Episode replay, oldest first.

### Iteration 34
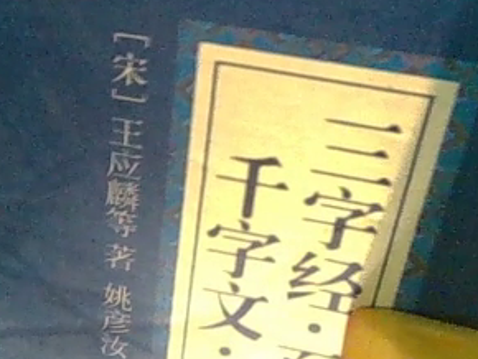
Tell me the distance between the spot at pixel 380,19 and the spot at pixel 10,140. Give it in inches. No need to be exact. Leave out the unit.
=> 2

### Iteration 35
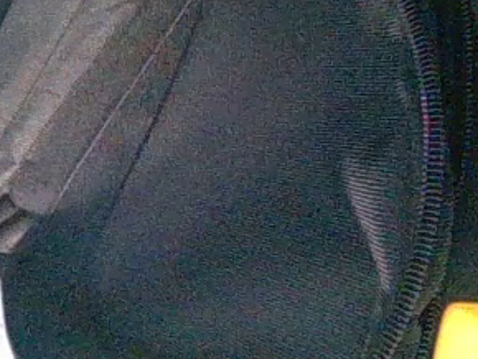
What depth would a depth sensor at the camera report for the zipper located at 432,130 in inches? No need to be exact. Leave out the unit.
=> 7
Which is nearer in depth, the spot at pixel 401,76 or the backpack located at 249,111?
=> spot at pixel 401,76
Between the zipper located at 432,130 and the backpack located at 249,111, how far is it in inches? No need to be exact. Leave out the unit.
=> 3
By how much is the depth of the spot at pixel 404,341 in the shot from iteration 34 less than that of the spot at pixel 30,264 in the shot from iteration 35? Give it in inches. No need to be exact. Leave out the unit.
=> 10
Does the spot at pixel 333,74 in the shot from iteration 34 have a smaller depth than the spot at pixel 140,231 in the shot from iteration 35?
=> Yes.
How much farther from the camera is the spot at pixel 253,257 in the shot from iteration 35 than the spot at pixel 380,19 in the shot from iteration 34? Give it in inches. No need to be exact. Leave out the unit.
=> 6
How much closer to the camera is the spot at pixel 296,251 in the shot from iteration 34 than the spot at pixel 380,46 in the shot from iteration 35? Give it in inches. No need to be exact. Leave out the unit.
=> 4
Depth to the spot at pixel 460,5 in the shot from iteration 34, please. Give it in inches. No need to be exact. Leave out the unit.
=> 3
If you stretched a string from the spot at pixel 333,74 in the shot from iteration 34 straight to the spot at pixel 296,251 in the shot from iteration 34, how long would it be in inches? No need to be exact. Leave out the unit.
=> 1
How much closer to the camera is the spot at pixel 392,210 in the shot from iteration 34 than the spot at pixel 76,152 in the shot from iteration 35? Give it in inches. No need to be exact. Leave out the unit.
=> 8
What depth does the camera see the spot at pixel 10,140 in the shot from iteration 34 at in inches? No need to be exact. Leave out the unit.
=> 3
